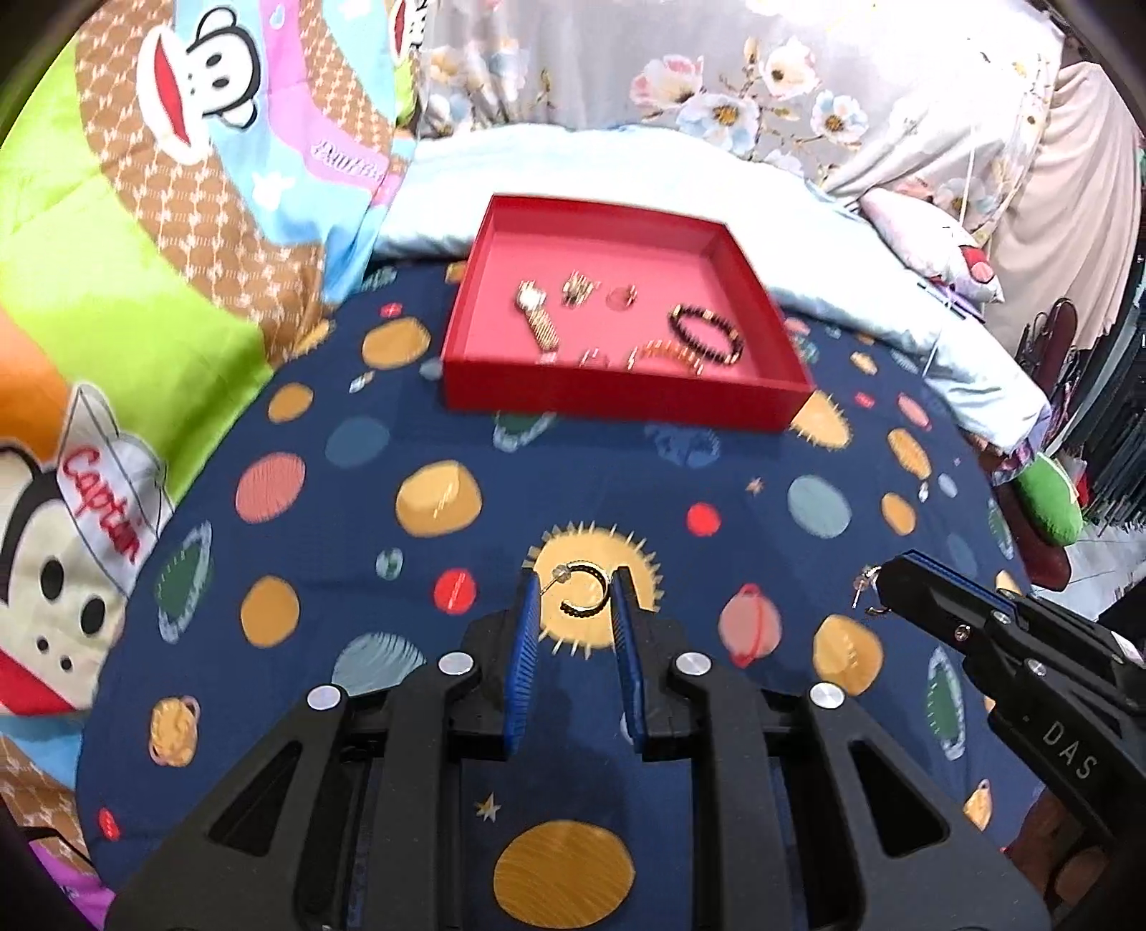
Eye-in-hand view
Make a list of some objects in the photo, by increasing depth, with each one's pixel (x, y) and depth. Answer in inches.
colorful cartoon blanket: [350, 528]; 8.2 in
ring: [678, 352]; 12.9 in
ring: [736, 341]; 13.5 in
ring: [619, 298]; 14.2 in
red tray: [612, 276]; 14.9 in

